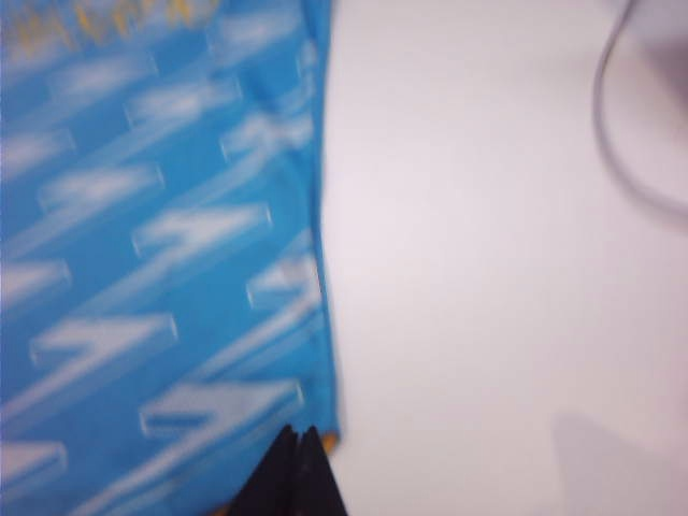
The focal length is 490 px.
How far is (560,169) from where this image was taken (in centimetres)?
30.4

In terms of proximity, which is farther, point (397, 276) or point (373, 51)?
point (373, 51)

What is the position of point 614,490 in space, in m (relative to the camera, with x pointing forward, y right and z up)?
(0.225, 0.121, -0.108)

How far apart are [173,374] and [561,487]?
0.693 ft

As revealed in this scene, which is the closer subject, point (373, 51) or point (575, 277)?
point (575, 277)

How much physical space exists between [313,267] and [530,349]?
13.1 centimetres

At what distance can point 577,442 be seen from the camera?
237 millimetres

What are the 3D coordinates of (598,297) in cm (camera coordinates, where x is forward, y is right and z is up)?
(26.4, 13.3, -2.2)

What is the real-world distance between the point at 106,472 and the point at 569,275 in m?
0.275

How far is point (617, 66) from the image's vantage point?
1.096 ft

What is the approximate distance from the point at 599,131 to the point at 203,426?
0.975 feet

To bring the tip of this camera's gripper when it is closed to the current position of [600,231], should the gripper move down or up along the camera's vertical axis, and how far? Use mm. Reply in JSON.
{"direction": "up", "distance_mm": 51}

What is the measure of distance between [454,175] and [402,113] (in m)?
0.067

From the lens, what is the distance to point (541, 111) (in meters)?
0.328

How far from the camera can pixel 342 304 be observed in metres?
0.289

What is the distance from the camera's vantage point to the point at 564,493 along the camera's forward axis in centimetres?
22.9

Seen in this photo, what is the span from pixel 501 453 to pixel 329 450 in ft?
0.283

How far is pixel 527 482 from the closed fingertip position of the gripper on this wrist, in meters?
0.181

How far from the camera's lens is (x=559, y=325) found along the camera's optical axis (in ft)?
0.859

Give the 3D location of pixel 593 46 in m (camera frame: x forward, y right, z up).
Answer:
(0.346, 0.172, 0.148)

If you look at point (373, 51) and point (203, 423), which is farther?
point (373, 51)

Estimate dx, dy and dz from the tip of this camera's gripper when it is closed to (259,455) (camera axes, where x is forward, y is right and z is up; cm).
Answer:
(16.1, -3.8, -6.7)

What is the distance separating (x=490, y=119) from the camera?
332mm

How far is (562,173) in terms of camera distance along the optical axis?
303mm

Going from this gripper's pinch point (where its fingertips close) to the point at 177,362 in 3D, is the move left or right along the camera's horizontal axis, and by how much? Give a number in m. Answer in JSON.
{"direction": "left", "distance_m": 0.091}
